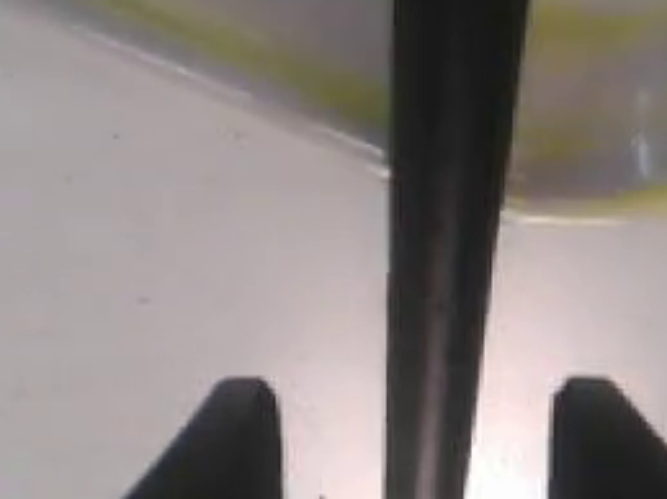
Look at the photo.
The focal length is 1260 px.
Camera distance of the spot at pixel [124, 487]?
It's about 0.219 meters away.
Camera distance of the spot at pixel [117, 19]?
It's about 0.128 meters away.
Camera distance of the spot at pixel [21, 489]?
It's about 0.223 meters away.
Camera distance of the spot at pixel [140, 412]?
It's about 0.199 meters away.
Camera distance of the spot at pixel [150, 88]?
It's about 0.144 meters away.
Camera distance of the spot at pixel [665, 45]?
It's about 0.128 meters away.
